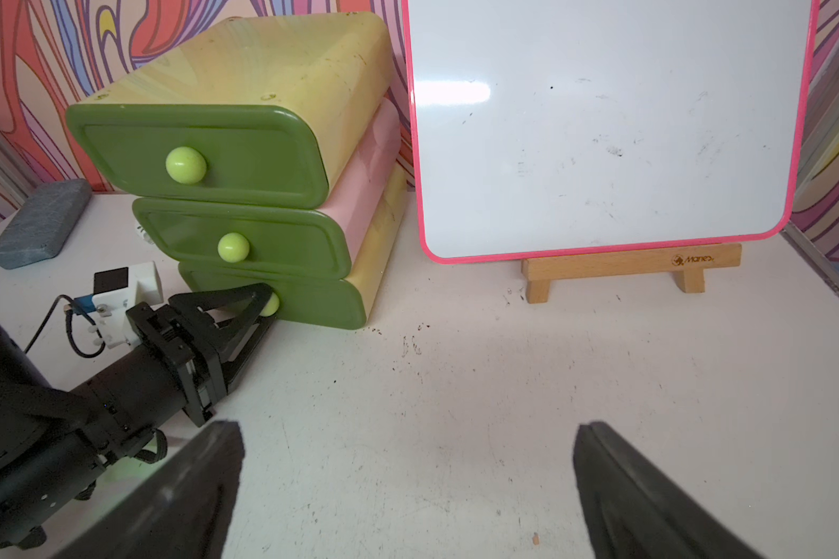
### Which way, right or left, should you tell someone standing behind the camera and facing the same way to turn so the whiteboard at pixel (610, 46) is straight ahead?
Right.

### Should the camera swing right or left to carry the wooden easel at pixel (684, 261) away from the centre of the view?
Left.

